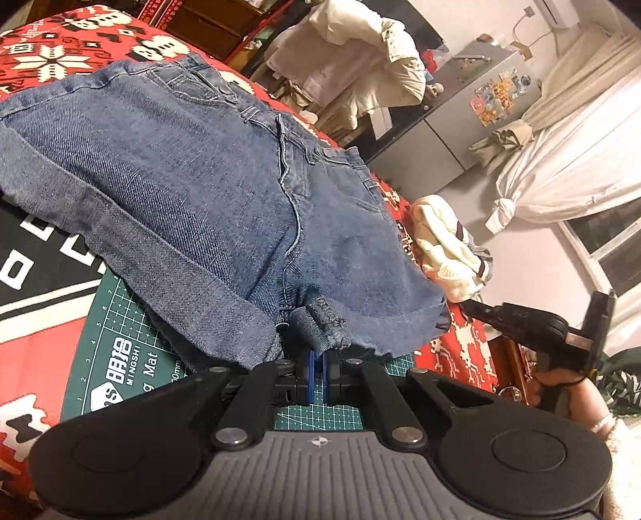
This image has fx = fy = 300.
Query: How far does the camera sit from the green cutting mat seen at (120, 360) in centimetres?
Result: around 12 centimetres
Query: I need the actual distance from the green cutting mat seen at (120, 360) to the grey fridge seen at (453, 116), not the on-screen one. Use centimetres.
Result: around 190 centimetres
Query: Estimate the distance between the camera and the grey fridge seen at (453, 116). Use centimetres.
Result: around 146 centimetres
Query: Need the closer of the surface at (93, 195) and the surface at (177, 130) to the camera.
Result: the surface at (93, 195)
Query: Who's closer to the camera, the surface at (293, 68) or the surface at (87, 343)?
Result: the surface at (87, 343)
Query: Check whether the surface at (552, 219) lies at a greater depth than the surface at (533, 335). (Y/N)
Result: Y
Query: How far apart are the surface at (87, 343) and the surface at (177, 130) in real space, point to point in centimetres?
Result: around 18 centimetres
